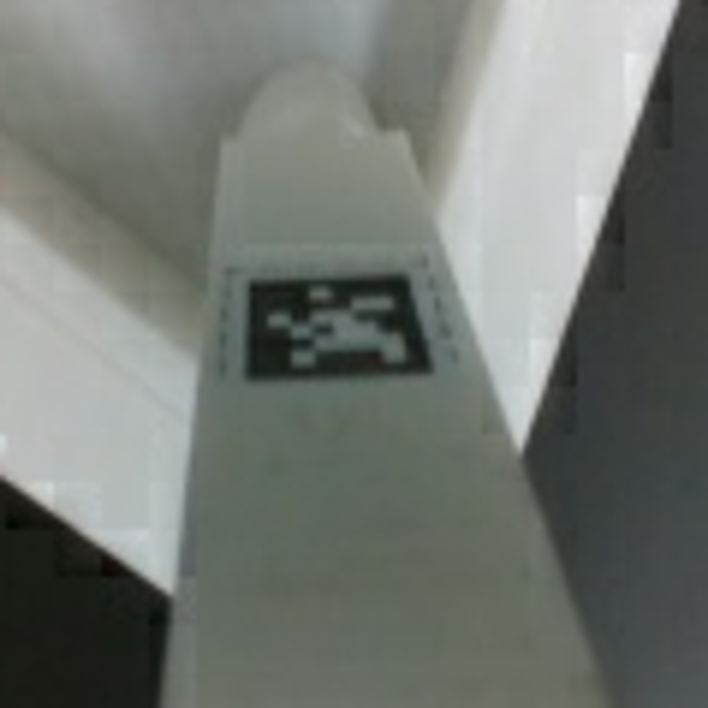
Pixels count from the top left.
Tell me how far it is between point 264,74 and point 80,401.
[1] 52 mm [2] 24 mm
[1]
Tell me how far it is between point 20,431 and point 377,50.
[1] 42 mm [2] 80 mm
[2]
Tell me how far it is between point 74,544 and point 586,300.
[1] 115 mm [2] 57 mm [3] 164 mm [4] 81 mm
[1]
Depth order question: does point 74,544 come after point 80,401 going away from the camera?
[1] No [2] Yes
[2]
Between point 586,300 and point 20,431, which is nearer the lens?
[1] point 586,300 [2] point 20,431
[2]
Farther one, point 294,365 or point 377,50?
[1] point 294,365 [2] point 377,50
[2]
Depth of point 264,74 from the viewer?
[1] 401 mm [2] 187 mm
[2]
